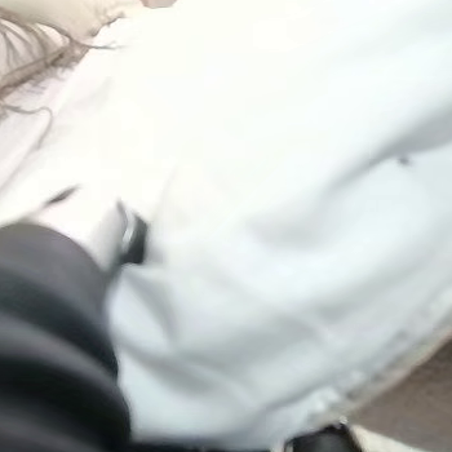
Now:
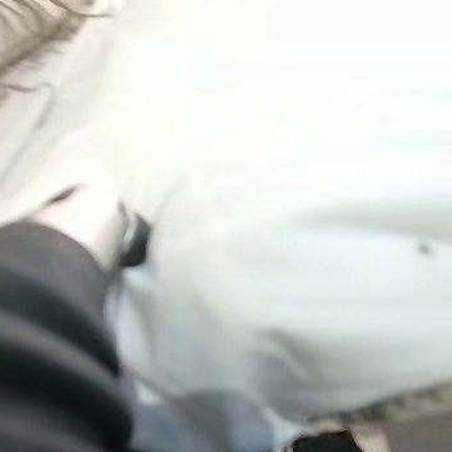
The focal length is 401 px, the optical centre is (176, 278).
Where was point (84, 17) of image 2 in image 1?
[87, 47]
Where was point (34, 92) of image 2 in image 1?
[33, 115]
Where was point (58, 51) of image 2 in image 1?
[60, 77]
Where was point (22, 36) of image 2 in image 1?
[25, 61]
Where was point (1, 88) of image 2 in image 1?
[1, 108]
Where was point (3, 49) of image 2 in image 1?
[5, 71]
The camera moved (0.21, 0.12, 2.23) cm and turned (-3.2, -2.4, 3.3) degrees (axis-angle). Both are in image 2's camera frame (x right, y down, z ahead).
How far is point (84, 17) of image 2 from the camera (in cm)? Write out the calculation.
In image 1: (87, 47)
Lens distortion: too large to triangulate
Depth ≈ 112.8 cm
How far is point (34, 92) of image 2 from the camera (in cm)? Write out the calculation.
In image 1: (33, 115)
Lens distortion: too large to triangulate
Depth ≈ 83.0 cm
